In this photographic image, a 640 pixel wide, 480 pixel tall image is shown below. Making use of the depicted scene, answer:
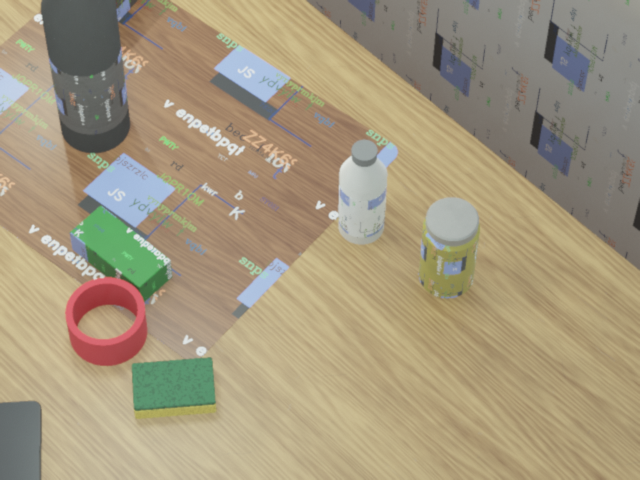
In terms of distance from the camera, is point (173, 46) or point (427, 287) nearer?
point (427, 287)

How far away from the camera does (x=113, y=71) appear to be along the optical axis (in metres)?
2.349

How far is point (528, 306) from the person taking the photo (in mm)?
2338

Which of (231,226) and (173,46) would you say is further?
(173,46)

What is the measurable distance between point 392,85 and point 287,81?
135 millimetres

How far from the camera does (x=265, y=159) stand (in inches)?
96.61

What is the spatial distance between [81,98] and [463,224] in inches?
19.34

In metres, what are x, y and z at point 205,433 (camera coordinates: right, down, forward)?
(-0.131, 0.221, 2.240)

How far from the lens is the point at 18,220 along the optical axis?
2400 millimetres

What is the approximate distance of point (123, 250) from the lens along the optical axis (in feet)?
7.645

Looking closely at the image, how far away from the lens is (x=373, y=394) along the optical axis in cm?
227.0

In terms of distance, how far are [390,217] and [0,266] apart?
1.568 feet

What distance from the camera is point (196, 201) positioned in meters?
2.418

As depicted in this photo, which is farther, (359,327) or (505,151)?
(505,151)

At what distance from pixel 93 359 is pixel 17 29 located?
1.716ft

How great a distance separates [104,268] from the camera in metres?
2.341

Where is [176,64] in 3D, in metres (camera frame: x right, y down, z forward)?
(-0.186, -0.227, 2.537)
